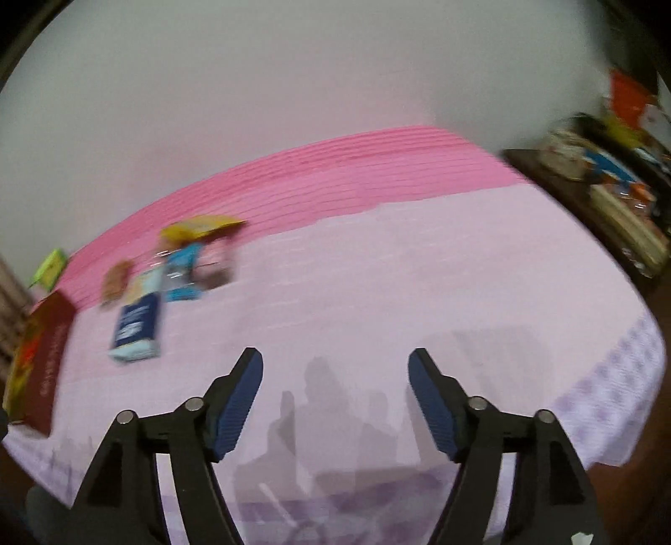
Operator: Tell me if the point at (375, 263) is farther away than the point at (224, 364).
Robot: Yes
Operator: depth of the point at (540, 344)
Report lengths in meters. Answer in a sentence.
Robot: It's about 0.14 meters away.
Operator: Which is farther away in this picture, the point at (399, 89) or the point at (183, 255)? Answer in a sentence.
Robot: The point at (399, 89), it's more distant.
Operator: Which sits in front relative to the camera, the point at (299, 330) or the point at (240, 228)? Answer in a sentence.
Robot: That's the point at (299, 330).
